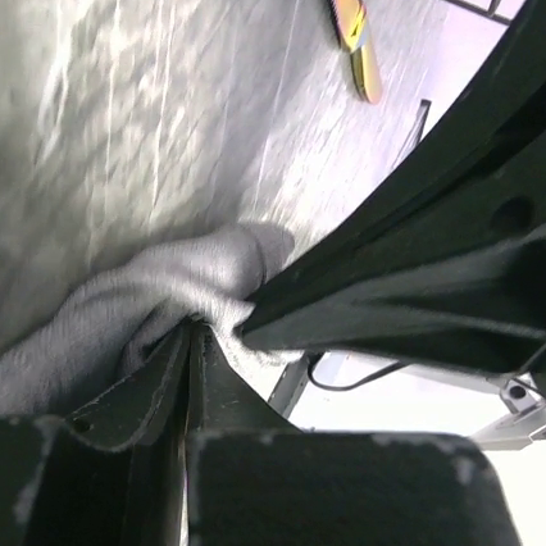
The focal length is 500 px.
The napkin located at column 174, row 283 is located 1.1 inches from the end effector's fingertips.
